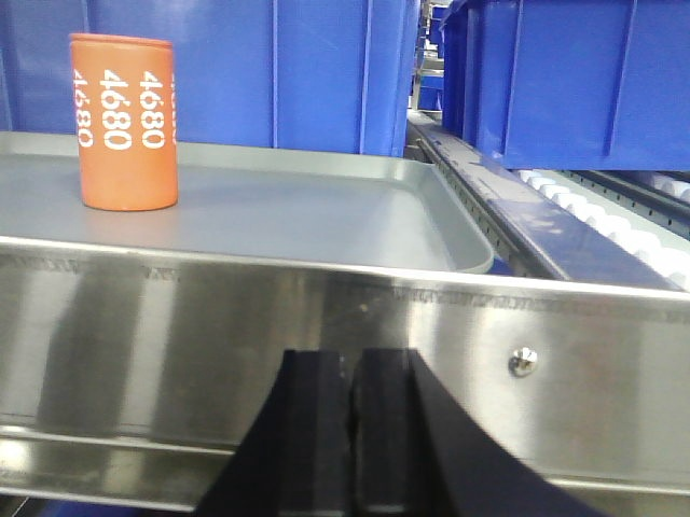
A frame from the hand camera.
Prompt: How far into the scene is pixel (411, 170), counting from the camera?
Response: about 38.9 cm

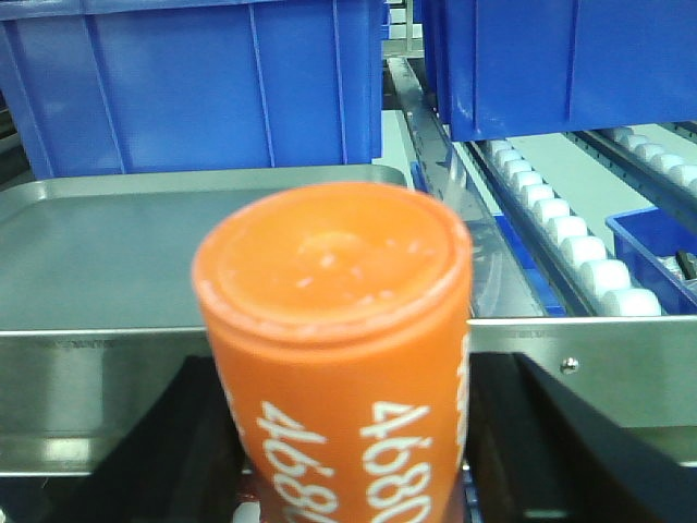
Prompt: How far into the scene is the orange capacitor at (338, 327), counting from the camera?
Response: about 7.0 cm

